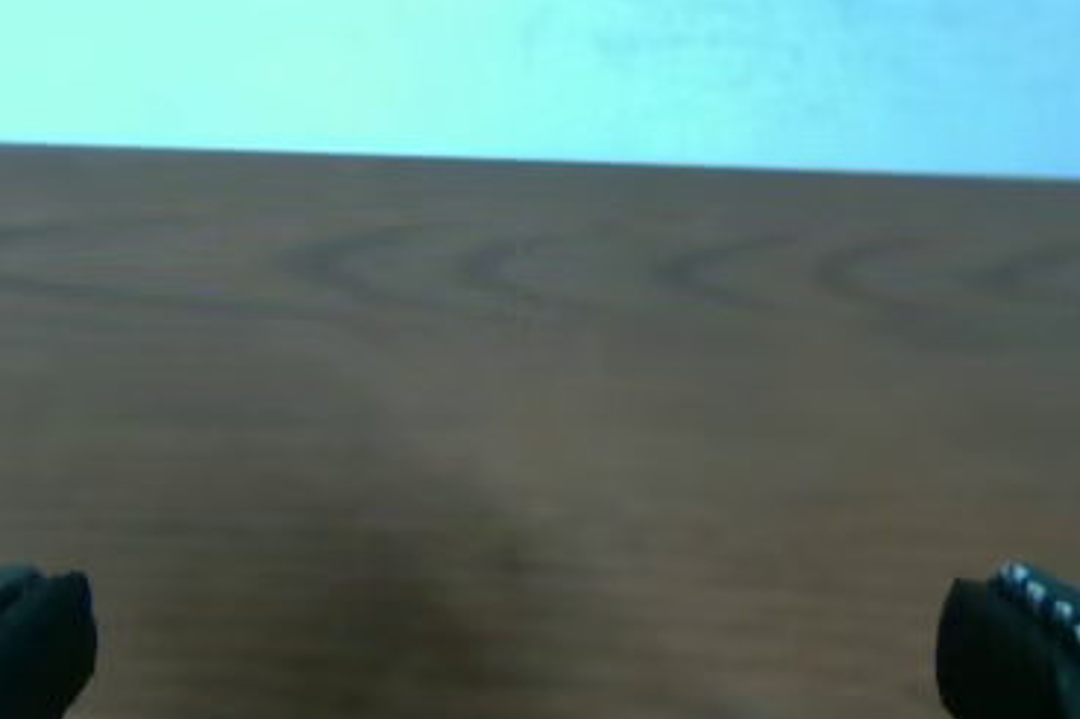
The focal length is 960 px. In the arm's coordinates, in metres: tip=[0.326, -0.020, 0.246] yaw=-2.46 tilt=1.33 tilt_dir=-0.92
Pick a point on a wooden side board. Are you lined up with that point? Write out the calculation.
Wooden side board: pixel (520, 456)
Spot straight below the gripper: below the image
Gap right in the image ≈ 0.028 m
Gap up in the image ≈ 0.225 m
Image right, in the arm's axes = (cos(yaw), sin(yaw)) = (cos(-2.46), sin(-2.46)) = (-0.777, -0.630)
Image up, in the arm's axes = (-sin(yaw), cos(yaw)) = (0.630, -0.777)
Move = gap right * image right + gap up * image up = 0.028 * (-0.777, -0.630) + 0.225 * (0.630, -0.777) = (0.120, -0.192) m
New position = tip + move = (0.326, -0.020) + (0.120, -0.192) = (0.446, -0.212) m
Length of the move = sqrt(0.120^2 + (-0.192)^2) = 0.226 m
Lined up (within 0.02 m)? 0.226 >= 0.02, so no
